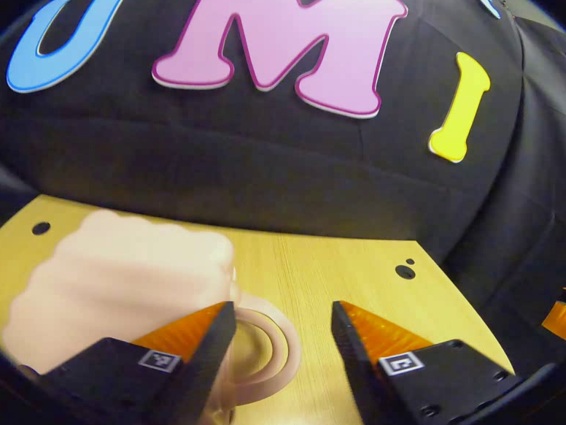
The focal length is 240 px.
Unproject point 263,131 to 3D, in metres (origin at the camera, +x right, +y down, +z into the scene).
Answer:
(-0.032, -0.144, 0.355)

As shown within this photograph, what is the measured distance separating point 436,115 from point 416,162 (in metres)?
0.127

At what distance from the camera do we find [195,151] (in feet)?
1.203

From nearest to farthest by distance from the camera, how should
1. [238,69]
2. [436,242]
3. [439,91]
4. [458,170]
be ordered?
[238,69]
[439,91]
[458,170]
[436,242]

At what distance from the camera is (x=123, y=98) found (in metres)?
0.265

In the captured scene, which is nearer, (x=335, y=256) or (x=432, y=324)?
(x=432, y=324)

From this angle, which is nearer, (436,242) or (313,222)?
(313,222)

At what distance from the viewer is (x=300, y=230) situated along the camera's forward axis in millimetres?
557

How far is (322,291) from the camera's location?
431mm

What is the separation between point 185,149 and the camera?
360 millimetres

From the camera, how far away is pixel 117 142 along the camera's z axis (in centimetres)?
32.3

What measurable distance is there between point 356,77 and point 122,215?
0.571 meters

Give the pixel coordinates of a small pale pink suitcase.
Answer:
(127,283)

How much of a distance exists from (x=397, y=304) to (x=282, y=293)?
24.5 centimetres

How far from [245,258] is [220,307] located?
0.352 meters

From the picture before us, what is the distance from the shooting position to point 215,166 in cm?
39.6

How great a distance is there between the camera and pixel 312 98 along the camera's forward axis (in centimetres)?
31.9

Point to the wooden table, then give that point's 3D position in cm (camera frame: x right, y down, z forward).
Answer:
[331, 261], at (10.8, 12.7, 51.7)

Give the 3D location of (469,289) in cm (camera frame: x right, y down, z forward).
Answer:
(69.5, 34.6, 63.7)
